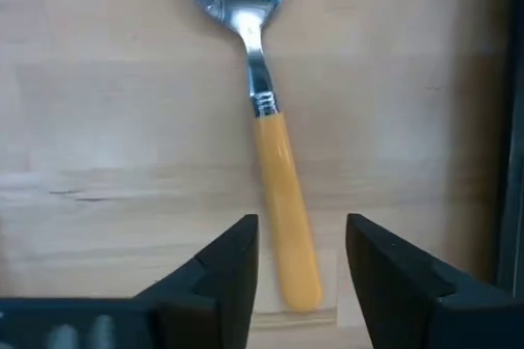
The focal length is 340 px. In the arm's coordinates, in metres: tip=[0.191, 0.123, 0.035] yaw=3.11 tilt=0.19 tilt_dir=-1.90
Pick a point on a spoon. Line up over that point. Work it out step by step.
Spoon: at (239, 3)
Spot straight below the gripper: (292, 196)
Gap right in the image: about -0.022 m
Gap up in the image: about 0.083 m
Image right, in the arm's axes = (cos(yaw), sin(yaw)) = (cos(3.11), sin(3.11)) = (-1.000, 0.032)
Image up, in the arm's axes = (-sin(yaw), cos(yaw)) = (-0.032, -1.000)
Move = gap right * image right + gap up * image up = -0.022 * (-1.000, 0.032) + 0.083 * (-0.032, -1.000) = (0.019, -0.084) m
New position = tip + move = (0.191, 0.123) + (0.019, -0.084) = (0.210, 0.039) m
Length of the move = sqrt(0.019^2 + (-0.084)^2) = 0.086 m
Already lined up (within 0.02 m)? 0.086 >= 0.02, so no
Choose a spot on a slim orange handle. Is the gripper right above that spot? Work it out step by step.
Slim orange handle: at (288, 217)
Spot straight below the gripper: (292, 196)
Gap right in the image: about -0.002 m
Gap up in the image: about -0.010 m
Image right, in the arm's axes = (cos(yaw), sin(yaw)) = (cos(3.11), sin(3.11)) = (-1.000, 0.032)
Image up, in the arm's axes = (-sin(yaw), cos(yaw)) = (-0.032, -1.000)
Move = gap right * image right + gap up * image up = -0.002 * (-1.000, 0.032) + (-0.010) * (-0.032, -1.000) = (0.002, 0.010) m
New position = tip + move = (0.191, 0.123) + (0.002, 0.010) = (0.193, 0.133) m
Length of the move = sqrt(0.002^2 + 0.010^2) = 0.010 m
Lined up (within 0.02 m)? 0.010 < 0.02, so yes
